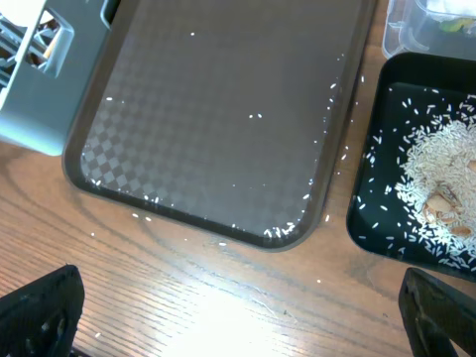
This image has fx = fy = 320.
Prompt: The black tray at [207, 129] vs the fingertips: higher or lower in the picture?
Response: Higher

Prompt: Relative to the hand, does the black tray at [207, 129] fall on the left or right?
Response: Left

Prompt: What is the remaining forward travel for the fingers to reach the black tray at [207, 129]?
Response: Approximately 275 millimeters

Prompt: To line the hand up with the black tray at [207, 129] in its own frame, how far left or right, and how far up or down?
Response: Left: 34 millimeters, down: 29 millimeters

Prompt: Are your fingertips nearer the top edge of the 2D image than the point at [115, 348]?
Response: Yes

